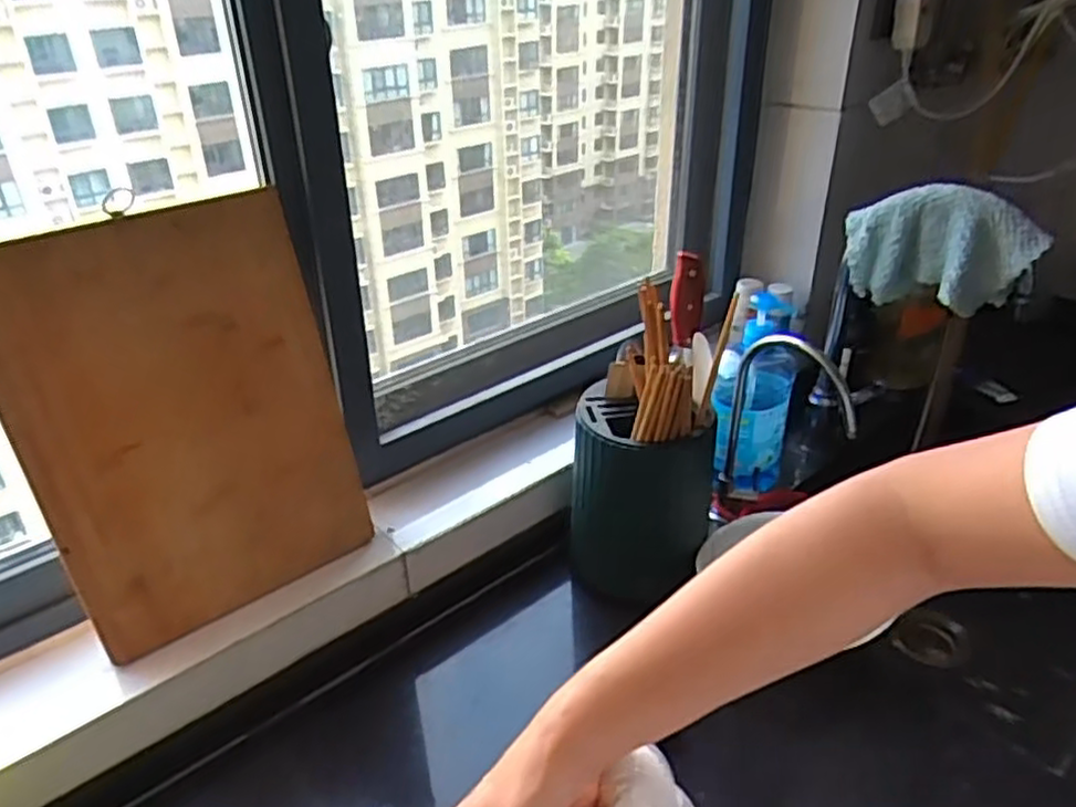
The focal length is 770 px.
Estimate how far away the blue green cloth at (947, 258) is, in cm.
89.8
